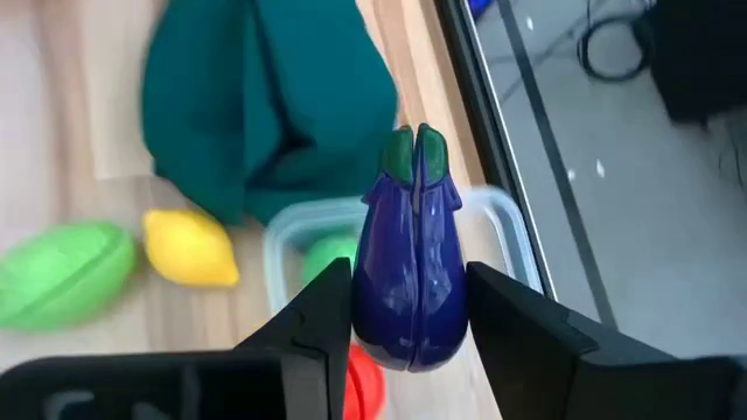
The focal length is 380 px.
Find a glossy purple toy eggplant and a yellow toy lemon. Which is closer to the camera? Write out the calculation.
Glossy purple toy eggplant: at (409, 268), depth ≈ 10.0 cm
Yellow toy lemon: at (189, 247), depth ≈ 21.3 cm
Depths: 10.0 < 21.3
Closer to the camera: glossy purple toy eggplant
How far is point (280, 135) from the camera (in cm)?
24.1
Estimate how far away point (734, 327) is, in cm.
138.8
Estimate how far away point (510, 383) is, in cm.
7.9
